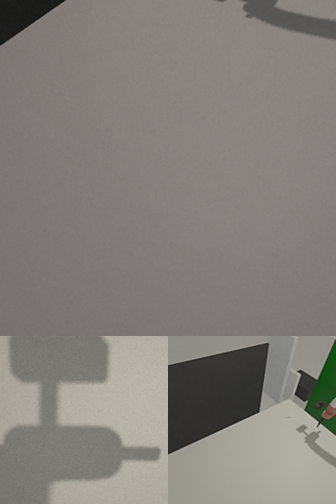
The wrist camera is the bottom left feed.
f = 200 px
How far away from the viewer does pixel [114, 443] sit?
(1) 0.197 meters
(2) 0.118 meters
(1) 0.197 meters

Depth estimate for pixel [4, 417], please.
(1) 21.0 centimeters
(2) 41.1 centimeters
(1) 21.0 centimeters

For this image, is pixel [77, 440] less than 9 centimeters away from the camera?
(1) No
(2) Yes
(1) No

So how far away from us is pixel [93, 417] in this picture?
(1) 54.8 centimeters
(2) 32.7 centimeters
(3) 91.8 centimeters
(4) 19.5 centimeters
(4) 19.5 centimeters

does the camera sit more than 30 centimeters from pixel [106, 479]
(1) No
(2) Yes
(1) No

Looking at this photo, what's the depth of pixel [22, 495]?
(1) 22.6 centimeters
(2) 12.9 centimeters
(1) 22.6 centimeters

